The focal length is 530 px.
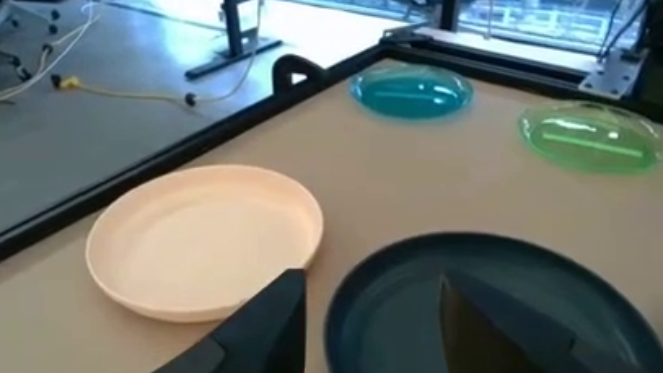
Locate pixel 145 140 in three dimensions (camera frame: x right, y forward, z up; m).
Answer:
(-0.850, 2.403, 0.208)

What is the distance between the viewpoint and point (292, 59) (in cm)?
71.0

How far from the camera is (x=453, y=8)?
2254 mm

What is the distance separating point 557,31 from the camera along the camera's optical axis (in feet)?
10.06

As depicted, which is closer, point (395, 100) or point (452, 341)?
point (452, 341)

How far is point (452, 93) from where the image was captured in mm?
668

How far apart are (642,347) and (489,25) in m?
3.13

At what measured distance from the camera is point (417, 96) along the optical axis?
66.7 centimetres

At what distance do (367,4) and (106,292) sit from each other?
11.363ft

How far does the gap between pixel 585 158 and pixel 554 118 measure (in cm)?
8.8

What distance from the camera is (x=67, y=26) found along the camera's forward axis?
3847mm

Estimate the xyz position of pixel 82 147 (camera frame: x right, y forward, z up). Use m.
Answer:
(-1.131, 2.373, 0.177)

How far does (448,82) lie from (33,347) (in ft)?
1.80

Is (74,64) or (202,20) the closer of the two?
(74,64)

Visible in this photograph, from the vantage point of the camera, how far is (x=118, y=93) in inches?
112.34

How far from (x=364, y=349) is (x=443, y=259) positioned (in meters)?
0.10

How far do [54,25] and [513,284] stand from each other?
433.4 centimetres

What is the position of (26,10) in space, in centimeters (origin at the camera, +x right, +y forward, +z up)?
(-241.3, 413.8, 139.4)

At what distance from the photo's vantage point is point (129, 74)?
121.28 inches

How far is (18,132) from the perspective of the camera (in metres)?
2.50

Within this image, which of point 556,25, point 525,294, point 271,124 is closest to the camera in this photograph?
point 525,294

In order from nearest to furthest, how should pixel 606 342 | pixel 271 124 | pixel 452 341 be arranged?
pixel 452 341, pixel 606 342, pixel 271 124

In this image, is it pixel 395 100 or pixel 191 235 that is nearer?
pixel 191 235
